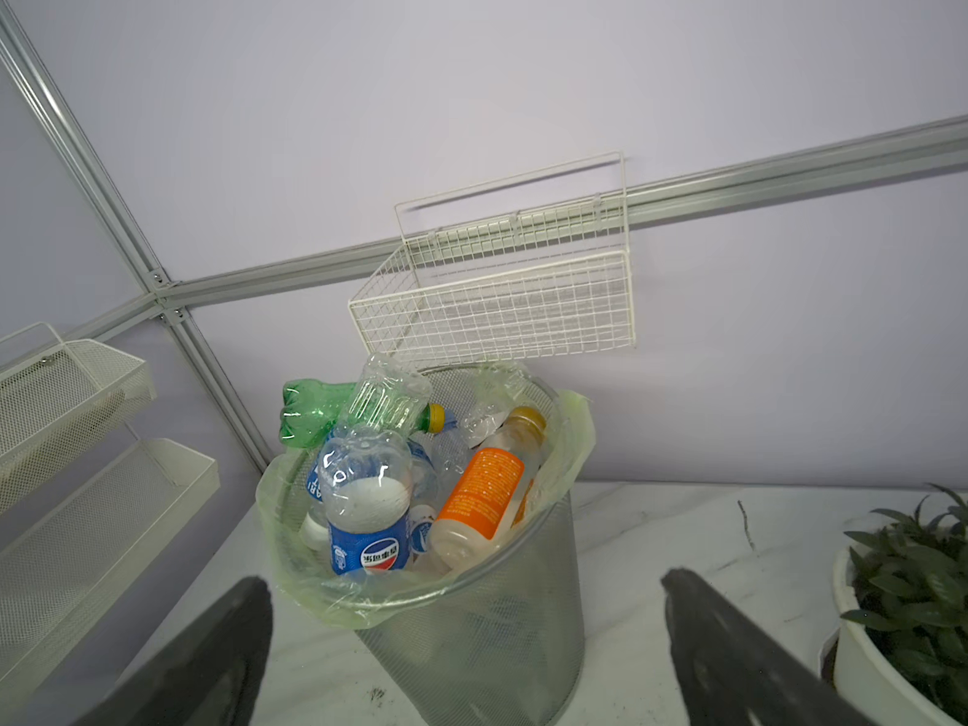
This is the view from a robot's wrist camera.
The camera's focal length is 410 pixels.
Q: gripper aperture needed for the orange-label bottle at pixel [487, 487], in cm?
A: 4.2 cm
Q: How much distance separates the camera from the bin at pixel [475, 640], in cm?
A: 30.3 cm
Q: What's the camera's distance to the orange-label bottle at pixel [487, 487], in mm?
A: 317 mm
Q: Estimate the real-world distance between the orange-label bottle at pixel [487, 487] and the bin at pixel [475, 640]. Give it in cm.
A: 10.3 cm
